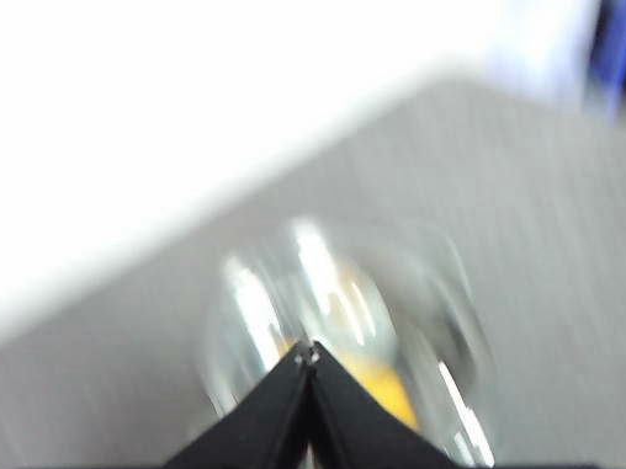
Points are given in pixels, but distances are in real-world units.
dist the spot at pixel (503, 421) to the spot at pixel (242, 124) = 0.564 m
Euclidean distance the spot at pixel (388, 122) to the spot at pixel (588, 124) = 0.324 m
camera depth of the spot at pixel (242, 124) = 0.875 m
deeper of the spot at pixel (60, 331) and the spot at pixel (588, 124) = the spot at pixel (588, 124)
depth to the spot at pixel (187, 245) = 0.811 m
